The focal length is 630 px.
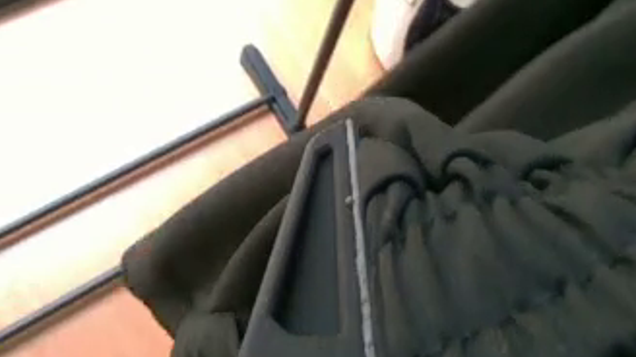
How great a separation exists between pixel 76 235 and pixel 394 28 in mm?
703

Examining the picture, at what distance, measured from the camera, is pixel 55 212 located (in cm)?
115.4

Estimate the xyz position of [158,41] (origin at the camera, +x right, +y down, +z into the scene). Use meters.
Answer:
(-0.326, -0.280, 1.298)

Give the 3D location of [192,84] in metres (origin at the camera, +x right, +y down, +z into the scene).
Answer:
(-0.251, -0.191, 1.282)

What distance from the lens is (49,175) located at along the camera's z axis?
117.5cm

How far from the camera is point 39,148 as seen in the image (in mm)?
1186

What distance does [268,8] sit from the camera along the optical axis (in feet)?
4.50

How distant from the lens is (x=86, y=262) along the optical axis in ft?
3.73

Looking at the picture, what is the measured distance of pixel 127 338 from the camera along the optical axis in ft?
3.65

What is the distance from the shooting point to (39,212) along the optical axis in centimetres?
113.8

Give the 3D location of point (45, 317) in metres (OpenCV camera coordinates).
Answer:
(-0.468, 0.239, 1.096)

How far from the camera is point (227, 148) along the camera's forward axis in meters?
1.25

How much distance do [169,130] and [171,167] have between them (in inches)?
3.00

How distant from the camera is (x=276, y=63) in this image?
4.370 feet

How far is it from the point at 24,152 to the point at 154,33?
1.138 feet
